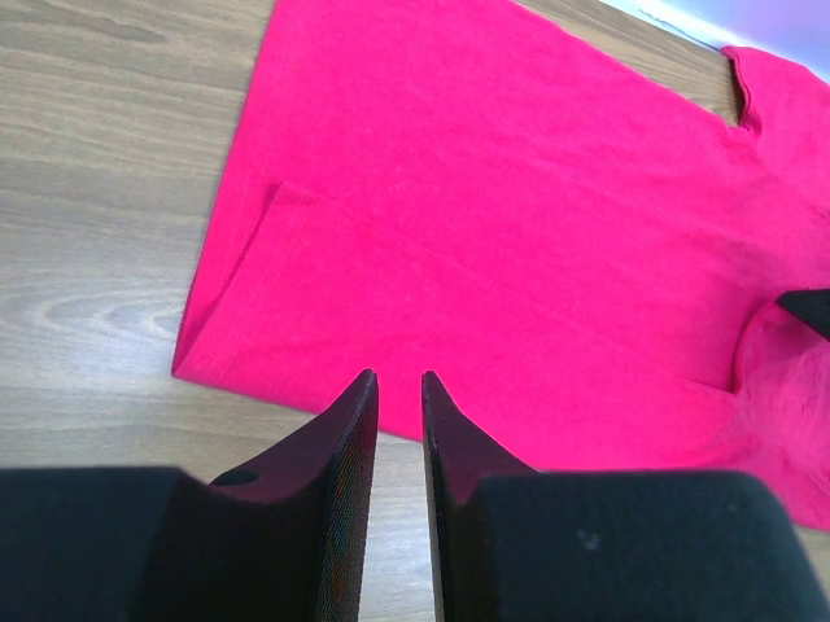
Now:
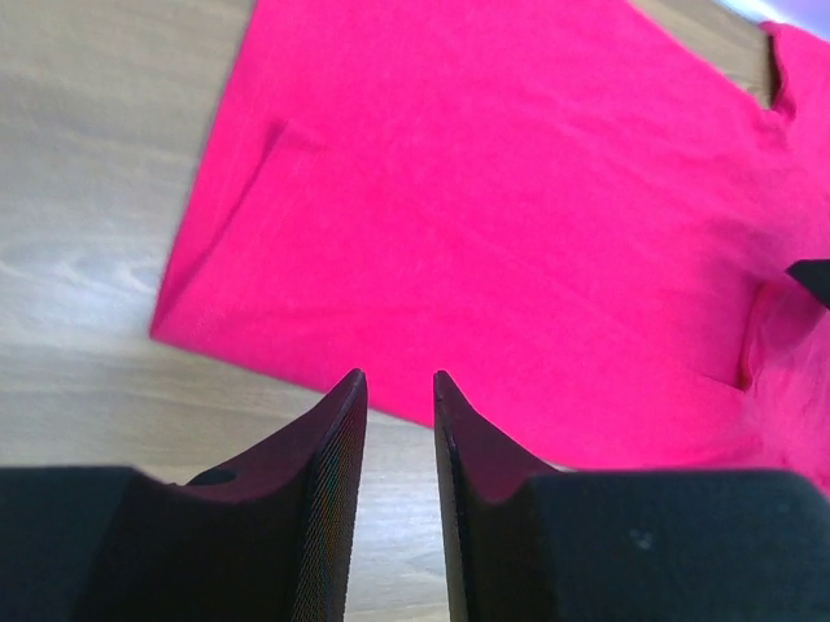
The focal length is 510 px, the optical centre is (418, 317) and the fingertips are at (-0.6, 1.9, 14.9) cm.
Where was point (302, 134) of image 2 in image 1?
[295, 190]
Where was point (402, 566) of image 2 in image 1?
[410, 575]
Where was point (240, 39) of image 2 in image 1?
[238, 114]
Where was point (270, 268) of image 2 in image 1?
[273, 309]
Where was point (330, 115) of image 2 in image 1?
[319, 172]
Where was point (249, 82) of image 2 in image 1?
[247, 151]
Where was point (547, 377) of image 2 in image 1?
[537, 391]
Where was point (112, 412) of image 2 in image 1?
[143, 443]
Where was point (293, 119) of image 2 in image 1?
[287, 179]
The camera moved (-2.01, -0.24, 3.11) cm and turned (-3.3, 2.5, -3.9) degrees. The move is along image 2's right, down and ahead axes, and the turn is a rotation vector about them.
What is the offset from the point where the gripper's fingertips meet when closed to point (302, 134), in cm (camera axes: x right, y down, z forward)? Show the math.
In image 1: (295, 190)
Lens distortion: small
Without the rotation = (295, 190) rotated by (3.3, -2.5, 3.9) degrees = (279, 148)
Disparity in x = 279 - 302 = -23 px
Pixels from centre = 279 - 418 = -139 px
Depth = (focal length * move right - pixels from centre * move ahead) / disparity = (510 * (-2.01) - (-139) * 3.11) / (-23) = (-1025.1 - (-432.29)) / (-23) = -592.81 / (-23) = 25.8 cm
Right of the camera = (x - centre x) * depth / focal length = (302 - 418) * 25.8 / 510 = -5.9 cm
Down from the camera = (y - centre y) * depth / focal length = (134 - 317) * 25.8 / 510 = -9.3 cm
From the fingertips = (right, down, depth) - fingertips = (-5.9, -9.3, 25.8) - (-0.6, 1.9, 14.9) = (-5.3, -11.2, 10.9) cm
Between the fingers? no
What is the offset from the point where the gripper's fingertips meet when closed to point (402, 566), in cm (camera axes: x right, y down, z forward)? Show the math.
In image 1: (410, 575)
Lens distortion: small
Without the rotation = (410, 575) rotated by (3.3, -2.5, 3.9) degrees = (372, 538)
Disparity in x = 372 - 402 = -30 px
Pixels from centre = 372 - 418 = -46 px
Depth = (focal length * move right - pixels from centre * move ahead) / disparity = (510 * (-2.01) - (-46) * 3.11) / (-30) = (-1025.1 - (-143.06)) / (-30) = -882.04 / (-30) = 29.4 cm
Right of the camera = (x - centre x) * depth / focal length = (402 - 418) * 29.4 / 510 = -0.9 cm
Down from the camera = (y - centre y) * depth / focal length = (566 - 317) * 29.4 / 510 = 14.4 cm
From the fingertips = (right, down, depth) - fingertips = (-0.9, 14.4, 29.4) - (-0.6, 1.9, 14.9) = (-0.3, 12.5, 14.5) cm
Between the fingers? no
